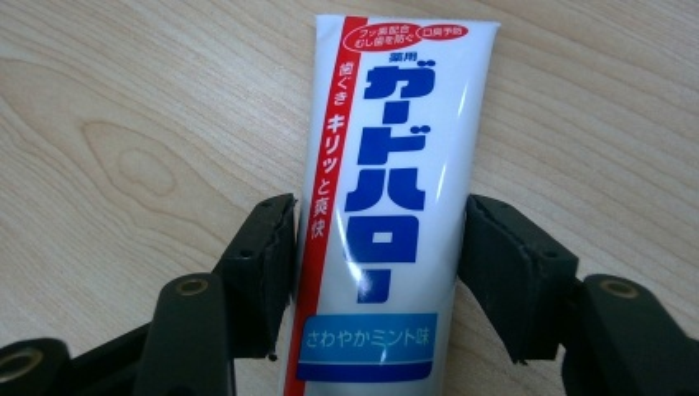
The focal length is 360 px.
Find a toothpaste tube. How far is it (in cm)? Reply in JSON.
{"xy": [388, 188], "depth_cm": 8.5}
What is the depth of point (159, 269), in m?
0.121
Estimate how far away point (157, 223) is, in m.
0.124
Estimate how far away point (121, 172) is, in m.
0.128
